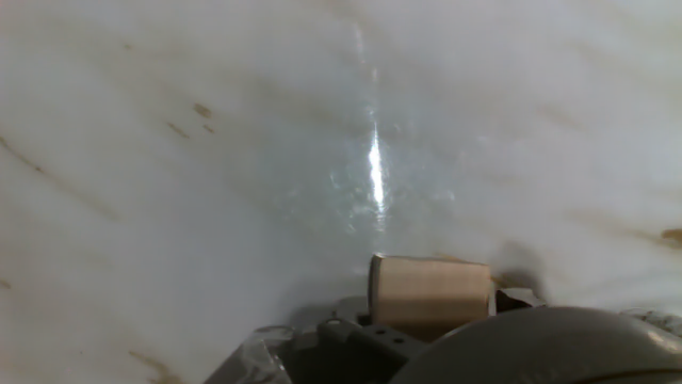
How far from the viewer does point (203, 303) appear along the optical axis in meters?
0.26

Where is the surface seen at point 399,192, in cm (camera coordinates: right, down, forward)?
(2.8, -0.2, 26.2)

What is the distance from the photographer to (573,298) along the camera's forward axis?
0.26 meters

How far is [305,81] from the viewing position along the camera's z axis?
26.6 cm

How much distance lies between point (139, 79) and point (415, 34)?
0.15 metres

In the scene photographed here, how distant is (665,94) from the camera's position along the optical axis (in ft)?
0.88

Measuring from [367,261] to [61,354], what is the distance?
16.7cm

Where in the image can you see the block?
(428,290)

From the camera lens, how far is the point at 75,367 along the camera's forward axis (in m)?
0.25

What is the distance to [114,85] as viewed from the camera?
26.4 centimetres

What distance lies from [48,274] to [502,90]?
263mm

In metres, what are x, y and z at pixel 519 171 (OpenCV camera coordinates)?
(0.093, -0.013, 0.263)

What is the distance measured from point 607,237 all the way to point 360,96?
0.505ft

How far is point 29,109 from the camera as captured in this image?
263 mm

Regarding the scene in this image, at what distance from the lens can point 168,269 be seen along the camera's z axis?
0.842ft
